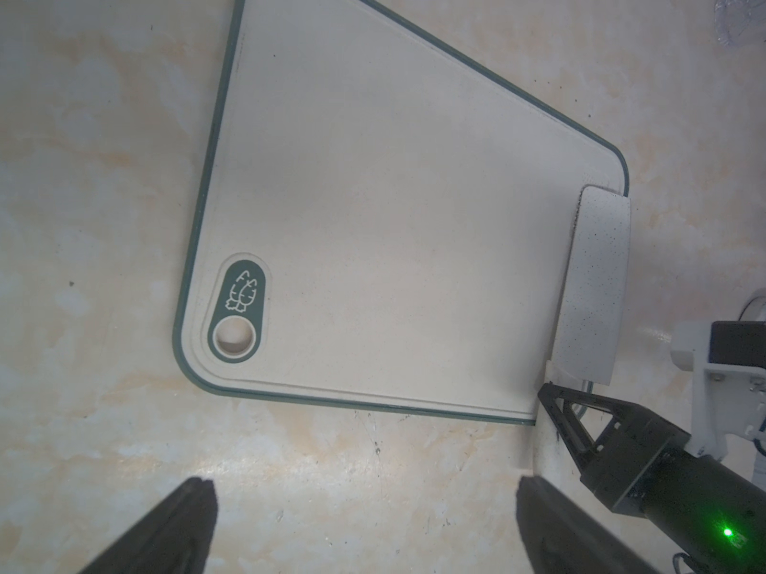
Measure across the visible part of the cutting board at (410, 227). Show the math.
Actual span ≈ 29.1 cm
Edge pixels: (386, 409), (436, 39)
Apparent span = √((436 − 386)² + (409 − 39)²) = 373 px
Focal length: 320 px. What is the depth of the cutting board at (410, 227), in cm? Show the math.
Depth = focal length × actual span / apparent span = 320 × 29.1 / 373 = 25.0 cm
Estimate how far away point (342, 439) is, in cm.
25.5
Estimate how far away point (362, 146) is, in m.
0.25
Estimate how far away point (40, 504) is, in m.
0.19
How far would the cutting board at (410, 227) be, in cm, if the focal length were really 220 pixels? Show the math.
Depth = focal length × actual span / apparent span = 220 × 29.1 / 373 = 17.2 cm
